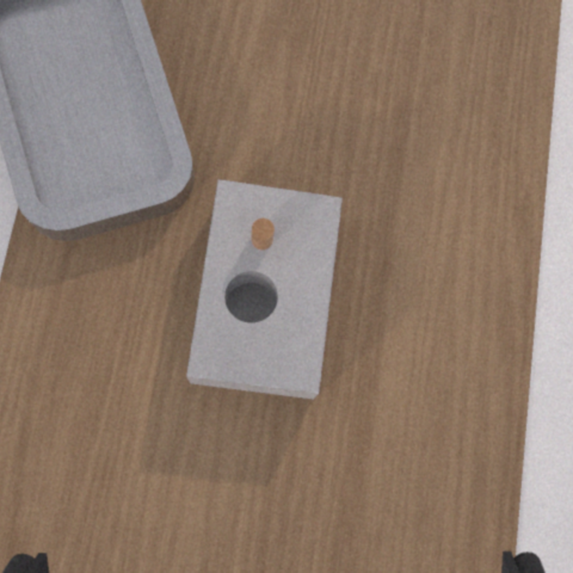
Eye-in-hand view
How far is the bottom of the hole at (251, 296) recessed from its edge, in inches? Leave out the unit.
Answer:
0.8
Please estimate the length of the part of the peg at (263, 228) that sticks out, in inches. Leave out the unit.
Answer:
0.6
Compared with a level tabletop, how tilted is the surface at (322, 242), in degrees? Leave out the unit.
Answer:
0
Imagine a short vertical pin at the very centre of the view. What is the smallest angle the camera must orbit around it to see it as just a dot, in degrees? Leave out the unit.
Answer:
13
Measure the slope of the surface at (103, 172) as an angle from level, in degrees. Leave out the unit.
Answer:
0
